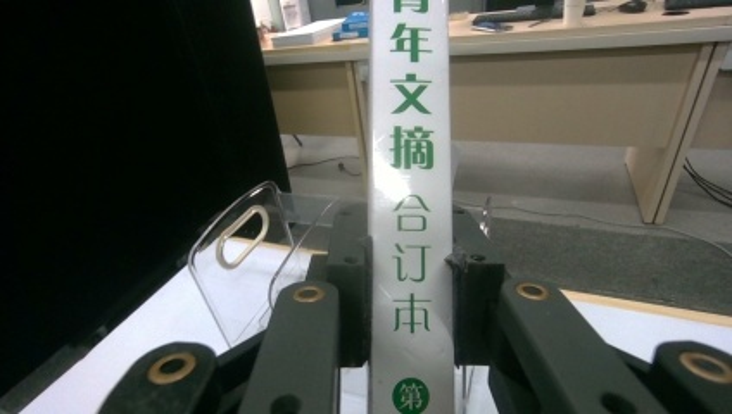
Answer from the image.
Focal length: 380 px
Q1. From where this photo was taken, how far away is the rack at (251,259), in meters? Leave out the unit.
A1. 0.403

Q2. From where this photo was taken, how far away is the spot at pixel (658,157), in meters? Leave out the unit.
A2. 1.379

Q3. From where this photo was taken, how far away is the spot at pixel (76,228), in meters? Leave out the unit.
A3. 1.166

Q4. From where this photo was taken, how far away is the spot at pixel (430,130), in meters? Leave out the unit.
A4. 0.087

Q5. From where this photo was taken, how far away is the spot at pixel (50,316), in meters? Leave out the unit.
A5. 1.146

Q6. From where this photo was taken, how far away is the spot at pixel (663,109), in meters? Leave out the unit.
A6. 1.236

